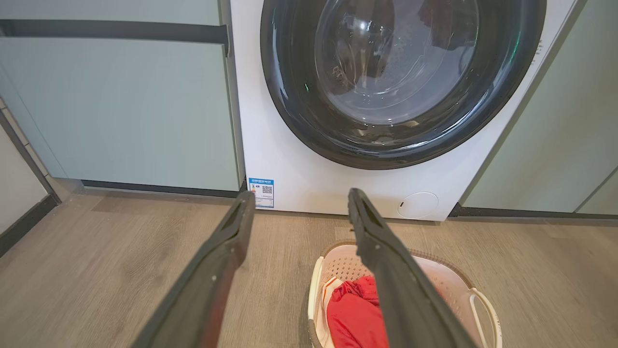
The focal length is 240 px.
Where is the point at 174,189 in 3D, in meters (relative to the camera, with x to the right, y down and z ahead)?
(-0.394, 0.065, 0.692)

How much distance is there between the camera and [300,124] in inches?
19.80

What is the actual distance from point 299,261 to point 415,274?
0.594m

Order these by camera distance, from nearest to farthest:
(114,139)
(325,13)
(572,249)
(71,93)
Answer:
(325,13)
(71,93)
(114,139)
(572,249)

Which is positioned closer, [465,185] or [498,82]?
[498,82]

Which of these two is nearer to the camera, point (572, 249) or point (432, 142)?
point (432, 142)

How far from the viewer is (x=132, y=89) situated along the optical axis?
0.499m

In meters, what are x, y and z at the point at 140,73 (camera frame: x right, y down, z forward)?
(-0.345, -0.192, 0.478)

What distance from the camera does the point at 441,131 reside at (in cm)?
50.3

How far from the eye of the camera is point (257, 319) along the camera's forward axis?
0.494 m

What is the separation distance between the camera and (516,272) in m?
0.638

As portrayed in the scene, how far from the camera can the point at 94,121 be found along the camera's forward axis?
549 millimetres

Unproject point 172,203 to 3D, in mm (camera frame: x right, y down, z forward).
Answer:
(-428, 116, 742)

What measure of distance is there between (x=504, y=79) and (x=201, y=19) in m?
0.572

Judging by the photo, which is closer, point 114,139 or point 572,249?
point 114,139

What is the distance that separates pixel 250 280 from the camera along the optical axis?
1.848 feet

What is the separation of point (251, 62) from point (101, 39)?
0.292 m

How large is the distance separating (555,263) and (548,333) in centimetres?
26.5

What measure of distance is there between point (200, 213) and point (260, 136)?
13.57 inches

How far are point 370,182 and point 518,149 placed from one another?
0.384 metres

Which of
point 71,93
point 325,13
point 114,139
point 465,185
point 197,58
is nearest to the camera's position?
point 325,13

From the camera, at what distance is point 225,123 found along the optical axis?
0.546 m

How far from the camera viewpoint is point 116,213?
2.282ft
